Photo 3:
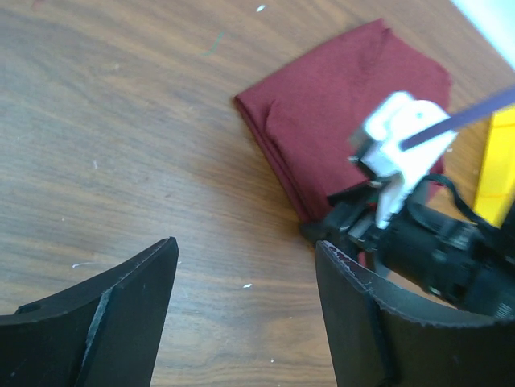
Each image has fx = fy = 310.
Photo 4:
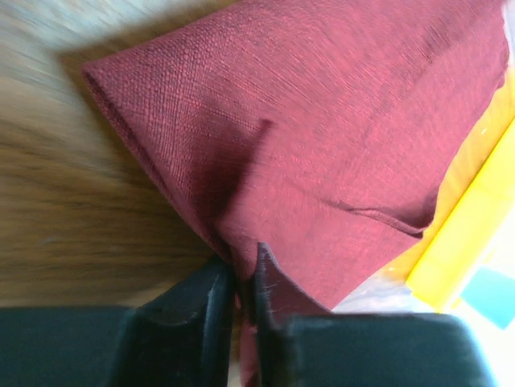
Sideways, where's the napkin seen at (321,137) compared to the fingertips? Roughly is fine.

About 4 cm to the right.

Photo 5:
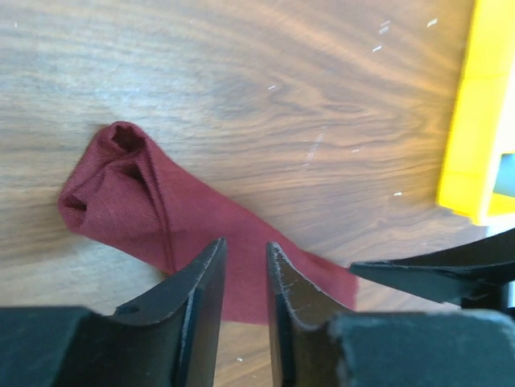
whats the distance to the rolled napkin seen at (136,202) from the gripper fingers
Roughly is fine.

Around 7 cm to the rolled napkin seen at (136,202).

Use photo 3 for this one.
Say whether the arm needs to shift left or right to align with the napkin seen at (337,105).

Going by the photo, right.

